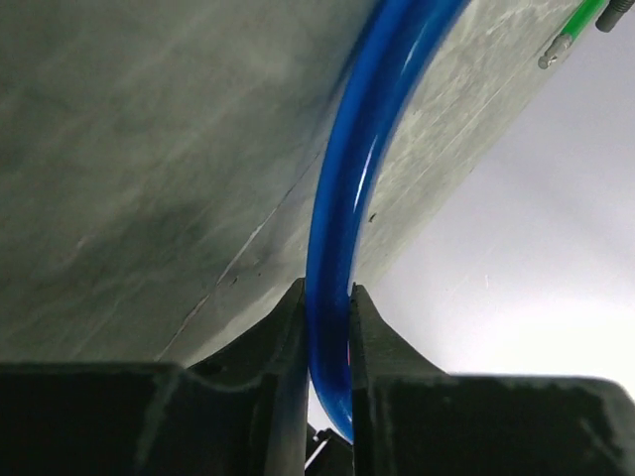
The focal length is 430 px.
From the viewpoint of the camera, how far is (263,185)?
0.087 metres

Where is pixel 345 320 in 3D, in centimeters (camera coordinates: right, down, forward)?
(0.8, 2.2, 11.6)

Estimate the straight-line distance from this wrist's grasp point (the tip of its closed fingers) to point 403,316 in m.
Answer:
0.614

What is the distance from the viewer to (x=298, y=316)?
0.109 metres

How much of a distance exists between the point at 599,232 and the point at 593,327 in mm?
152

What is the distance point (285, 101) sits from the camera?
71 mm

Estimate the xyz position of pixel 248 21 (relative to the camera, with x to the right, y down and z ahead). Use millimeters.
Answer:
(-8, -26, 51)

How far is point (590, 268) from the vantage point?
648 mm

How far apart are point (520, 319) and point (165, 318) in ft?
2.292

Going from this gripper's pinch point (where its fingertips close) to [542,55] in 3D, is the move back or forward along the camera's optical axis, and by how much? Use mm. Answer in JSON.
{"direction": "forward", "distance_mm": 160}

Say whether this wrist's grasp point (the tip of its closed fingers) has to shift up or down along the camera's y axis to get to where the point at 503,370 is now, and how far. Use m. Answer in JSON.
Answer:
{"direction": "down", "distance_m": 0.202}

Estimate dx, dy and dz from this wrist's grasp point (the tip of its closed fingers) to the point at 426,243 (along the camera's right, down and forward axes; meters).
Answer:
(0.182, -0.009, 0.575)

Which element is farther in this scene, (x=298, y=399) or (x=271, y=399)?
(x=298, y=399)

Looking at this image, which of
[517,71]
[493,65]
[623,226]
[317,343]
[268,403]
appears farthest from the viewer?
[623,226]

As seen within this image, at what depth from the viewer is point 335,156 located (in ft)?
0.302

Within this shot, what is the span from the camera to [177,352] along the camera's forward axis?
0.118 meters

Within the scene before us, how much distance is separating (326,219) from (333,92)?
0.030 meters

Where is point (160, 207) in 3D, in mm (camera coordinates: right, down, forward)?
(-23, -4, 64)

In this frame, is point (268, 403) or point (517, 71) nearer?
point (268, 403)

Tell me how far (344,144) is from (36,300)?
0.060m

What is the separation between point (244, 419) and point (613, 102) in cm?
79.9

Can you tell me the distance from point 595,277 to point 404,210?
51.5 cm

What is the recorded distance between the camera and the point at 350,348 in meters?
0.108

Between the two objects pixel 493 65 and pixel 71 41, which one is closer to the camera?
pixel 71 41

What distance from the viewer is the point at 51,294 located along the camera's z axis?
5.8 centimetres

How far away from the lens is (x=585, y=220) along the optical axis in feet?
2.137

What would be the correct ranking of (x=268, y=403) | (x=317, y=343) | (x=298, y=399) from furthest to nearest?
(x=317, y=343)
(x=298, y=399)
(x=268, y=403)
